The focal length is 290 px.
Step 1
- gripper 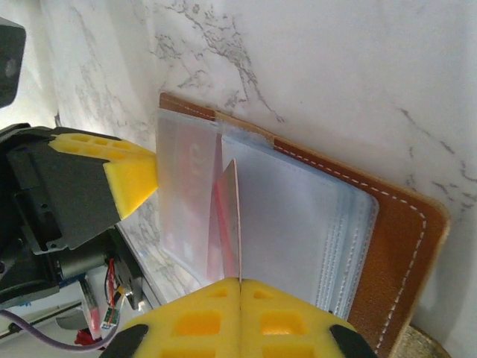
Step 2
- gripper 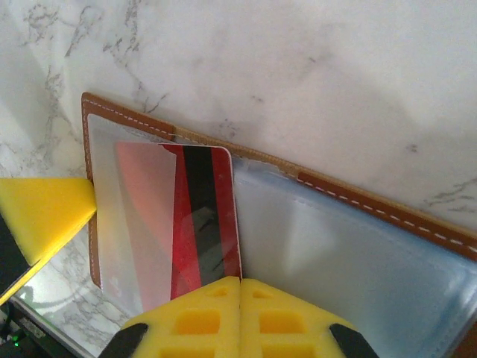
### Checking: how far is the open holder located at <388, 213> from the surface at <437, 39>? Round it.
4 centimeters

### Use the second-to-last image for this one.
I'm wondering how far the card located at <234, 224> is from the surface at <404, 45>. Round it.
9 centimeters

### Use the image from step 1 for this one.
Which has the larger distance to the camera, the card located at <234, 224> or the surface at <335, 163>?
the card located at <234, 224>

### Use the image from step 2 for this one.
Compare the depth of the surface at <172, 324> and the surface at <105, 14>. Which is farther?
the surface at <105, 14>

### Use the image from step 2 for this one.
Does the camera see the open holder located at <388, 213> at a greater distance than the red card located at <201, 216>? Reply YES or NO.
NO

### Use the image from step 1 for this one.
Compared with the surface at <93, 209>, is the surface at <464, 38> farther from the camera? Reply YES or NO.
NO

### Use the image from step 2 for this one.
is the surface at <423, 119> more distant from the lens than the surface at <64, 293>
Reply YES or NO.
NO

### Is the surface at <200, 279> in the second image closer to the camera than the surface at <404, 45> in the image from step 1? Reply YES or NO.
NO

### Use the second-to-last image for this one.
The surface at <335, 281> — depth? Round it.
10 centimeters

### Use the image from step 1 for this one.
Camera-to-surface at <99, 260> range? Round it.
36 centimeters

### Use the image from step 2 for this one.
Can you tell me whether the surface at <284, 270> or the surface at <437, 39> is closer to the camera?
the surface at <437, 39>

